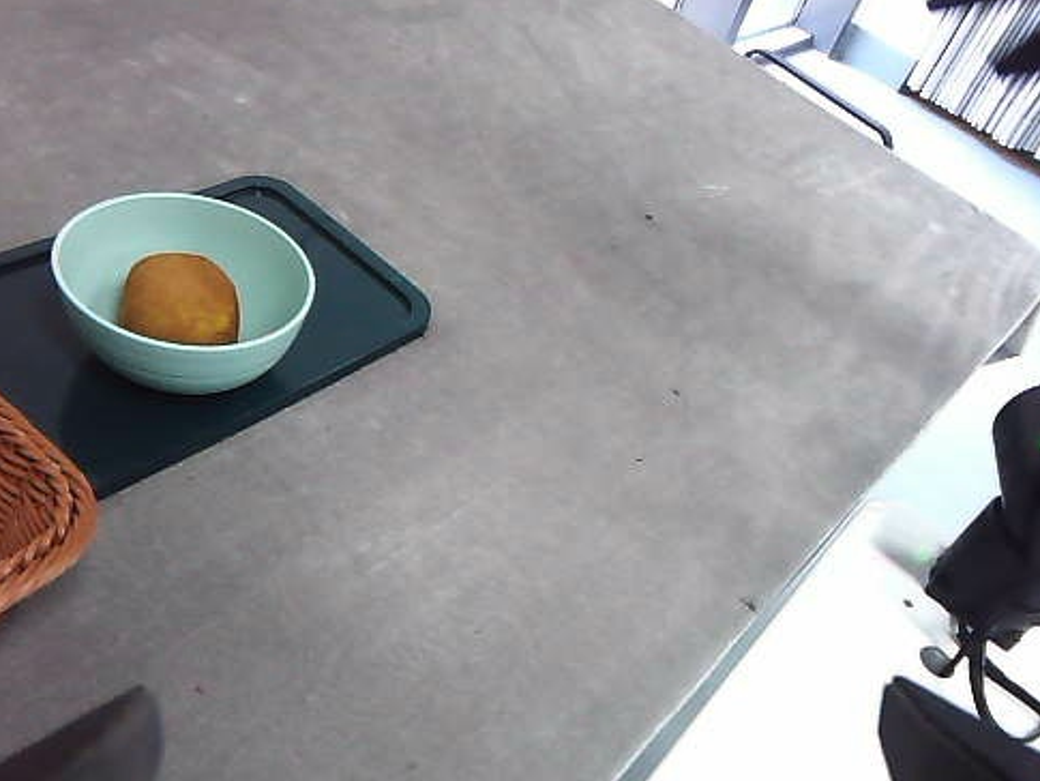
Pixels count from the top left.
the orange-brown fruit width across:
5.4 centimeters
closer one (the mint-green bowl, the plate):
the mint-green bowl
